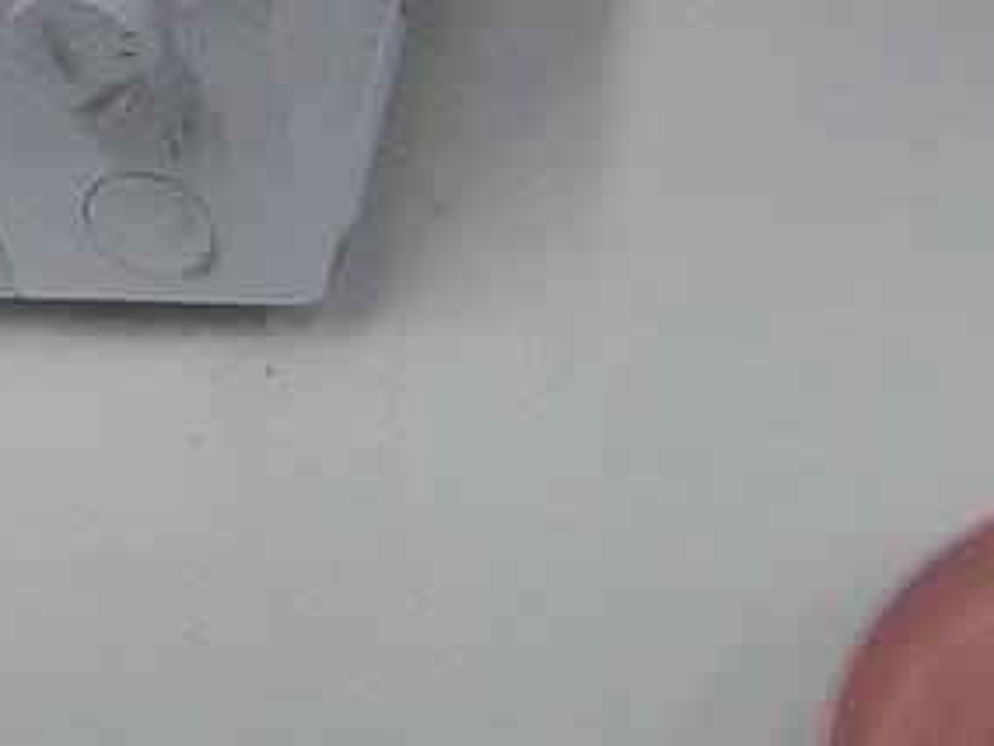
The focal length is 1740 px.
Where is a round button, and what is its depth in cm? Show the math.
Position in the image: (148, 222)
Endpoints: (89, 225), (211, 225)
Apparent size = 211 - 89 = 122 px
Actual size ≈ 3.5 cm
Distance = focal length × actual size / apparent size = 1740 × 3.5 / 122 = 49.9 cm
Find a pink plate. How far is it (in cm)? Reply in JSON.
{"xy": [918, 723], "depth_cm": 42.4}
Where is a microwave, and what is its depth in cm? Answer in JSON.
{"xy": [15, 50], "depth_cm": 44.3}
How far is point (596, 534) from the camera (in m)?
0.48
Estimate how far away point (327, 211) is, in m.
0.52
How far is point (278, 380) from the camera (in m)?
0.52
